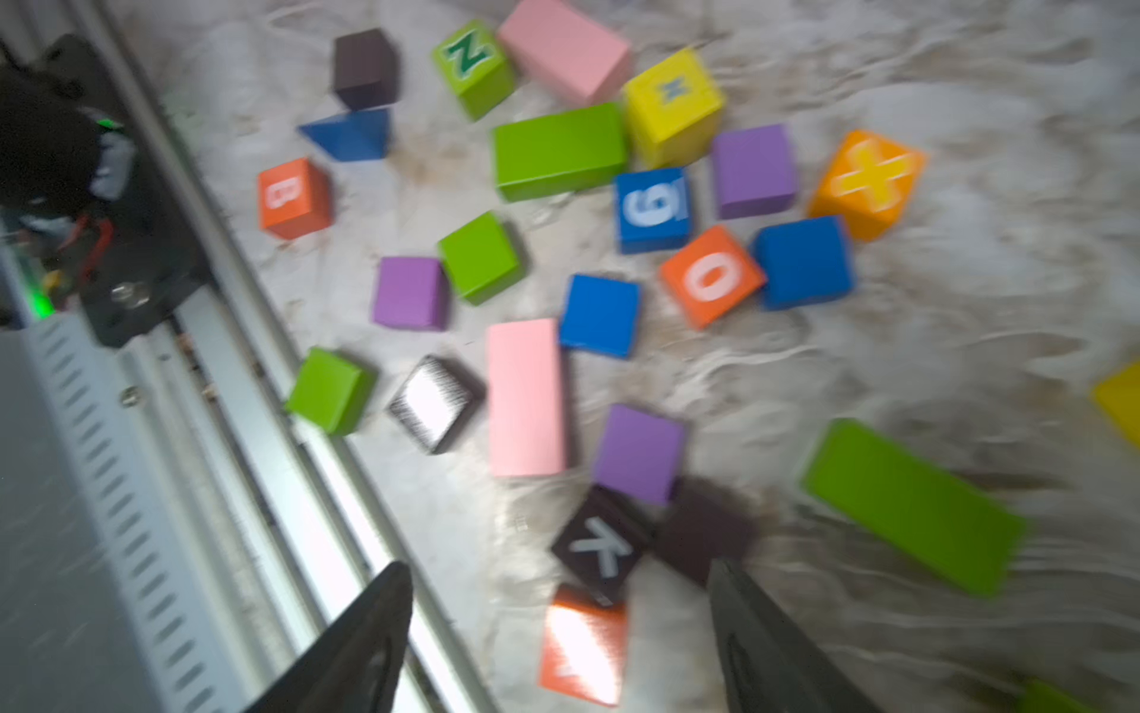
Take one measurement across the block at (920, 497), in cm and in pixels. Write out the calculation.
Actual size ≈ 2.9 cm
Edge pixels: (893, 543), (938, 468)
Size in pixels = √((938 − 893)² + (543 − 468)²) = 87 px
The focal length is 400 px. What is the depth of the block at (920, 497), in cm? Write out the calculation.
Depth = focal length × actual size ÷ size in pixels = 400 × 2.9 ÷ 87 = 13.3 cm
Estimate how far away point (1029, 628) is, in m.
0.137
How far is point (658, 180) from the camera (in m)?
0.168
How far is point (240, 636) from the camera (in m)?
0.182
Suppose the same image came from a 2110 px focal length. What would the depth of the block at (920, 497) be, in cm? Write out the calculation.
Depth = focal length × actual size ÷ size in pixels = 2110 × 2.9 ÷ 87 = 70.3 cm
